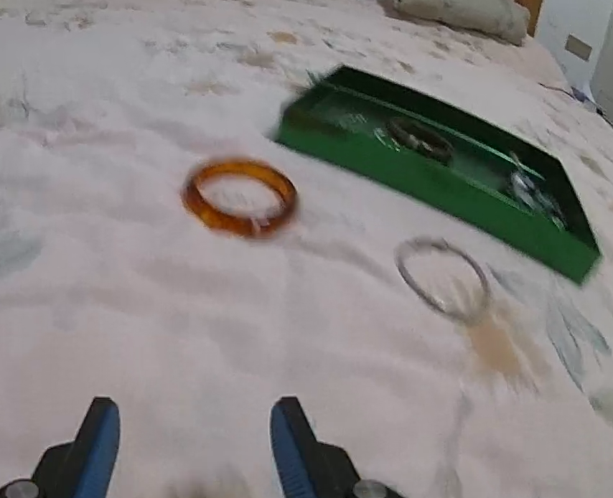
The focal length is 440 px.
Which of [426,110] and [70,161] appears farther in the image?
[426,110]

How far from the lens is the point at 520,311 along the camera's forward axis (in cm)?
28.1

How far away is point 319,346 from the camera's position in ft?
0.713

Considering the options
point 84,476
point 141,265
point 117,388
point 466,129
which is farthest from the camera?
point 466,129

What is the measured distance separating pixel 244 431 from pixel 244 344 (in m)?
0.046

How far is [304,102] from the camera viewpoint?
406 mm

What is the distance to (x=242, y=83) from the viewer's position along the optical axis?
0.476m

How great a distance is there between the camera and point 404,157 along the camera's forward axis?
34.0 centimetres

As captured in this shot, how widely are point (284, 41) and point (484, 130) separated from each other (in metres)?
0.362

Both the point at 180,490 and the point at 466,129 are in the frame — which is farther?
the point at 466,129

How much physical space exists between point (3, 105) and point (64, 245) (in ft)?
0.815

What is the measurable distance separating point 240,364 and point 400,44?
918mm

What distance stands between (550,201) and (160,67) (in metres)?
0.477

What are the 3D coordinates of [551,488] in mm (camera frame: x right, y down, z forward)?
(138, 116, 181)

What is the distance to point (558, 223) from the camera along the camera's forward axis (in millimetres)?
397

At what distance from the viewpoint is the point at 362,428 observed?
18.7 centimetres

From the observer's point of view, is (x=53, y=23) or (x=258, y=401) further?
(x=53, y=23)

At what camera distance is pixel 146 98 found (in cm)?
40.1

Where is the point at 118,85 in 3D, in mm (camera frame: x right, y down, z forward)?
(-191, -182, 421)

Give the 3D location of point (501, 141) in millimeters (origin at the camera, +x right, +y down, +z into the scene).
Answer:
(248, -135, 502)

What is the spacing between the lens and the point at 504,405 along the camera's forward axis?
0.705 ft

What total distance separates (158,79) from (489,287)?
391 millimetres

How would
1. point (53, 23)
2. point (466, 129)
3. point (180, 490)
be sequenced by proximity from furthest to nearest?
point (53, 23), point (466, 129), point (180, 490)
